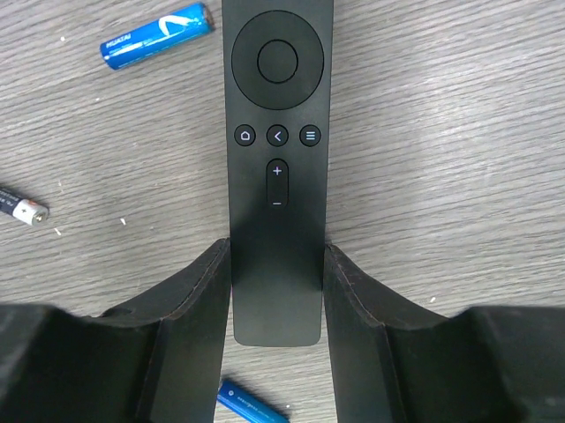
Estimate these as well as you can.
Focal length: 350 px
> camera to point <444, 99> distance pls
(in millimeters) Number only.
128
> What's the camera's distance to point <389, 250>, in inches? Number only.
5.8
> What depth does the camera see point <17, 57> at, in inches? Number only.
5.6
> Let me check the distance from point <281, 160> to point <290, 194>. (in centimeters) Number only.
1.3
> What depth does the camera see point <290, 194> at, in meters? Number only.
0.131
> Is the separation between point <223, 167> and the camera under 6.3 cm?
Nope.
